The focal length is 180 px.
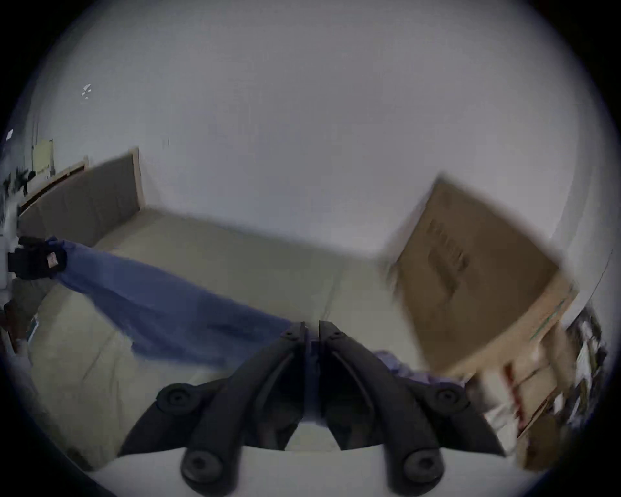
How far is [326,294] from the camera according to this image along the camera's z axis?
0.564 meters

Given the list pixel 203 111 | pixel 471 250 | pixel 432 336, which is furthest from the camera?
pixel 203 111

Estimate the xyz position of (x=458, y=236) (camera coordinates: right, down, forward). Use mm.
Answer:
(475, -39, 466)

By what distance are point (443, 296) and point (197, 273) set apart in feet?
2.598

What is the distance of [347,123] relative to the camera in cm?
55.6

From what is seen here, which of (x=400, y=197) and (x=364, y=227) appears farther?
(x=364, y=227)

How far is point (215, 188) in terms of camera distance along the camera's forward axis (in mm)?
772

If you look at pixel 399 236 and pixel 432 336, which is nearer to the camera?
pixel 432 336

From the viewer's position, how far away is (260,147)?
64.4 cm

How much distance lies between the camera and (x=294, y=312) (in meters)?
0.485

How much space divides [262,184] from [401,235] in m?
0.667

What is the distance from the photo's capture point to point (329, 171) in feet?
2.221

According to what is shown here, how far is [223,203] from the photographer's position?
0.814 meters

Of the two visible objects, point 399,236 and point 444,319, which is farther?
point 399,236

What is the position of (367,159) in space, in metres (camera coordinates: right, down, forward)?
(0.218, -0.341, 0.626)

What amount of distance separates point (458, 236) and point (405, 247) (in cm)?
35.1

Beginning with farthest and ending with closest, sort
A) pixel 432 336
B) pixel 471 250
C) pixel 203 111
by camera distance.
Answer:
pixel 203 111, pixel 432 336, pixel 471 250

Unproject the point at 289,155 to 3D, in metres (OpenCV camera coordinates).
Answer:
(-0.080, -0.364, 0.655)

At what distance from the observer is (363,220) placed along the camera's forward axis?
0.776 m

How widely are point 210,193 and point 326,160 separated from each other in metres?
0.575

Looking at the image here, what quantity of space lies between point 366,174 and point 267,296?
57.1cm

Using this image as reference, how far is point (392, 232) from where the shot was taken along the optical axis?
0.787 m

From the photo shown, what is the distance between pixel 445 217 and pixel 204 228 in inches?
38.08
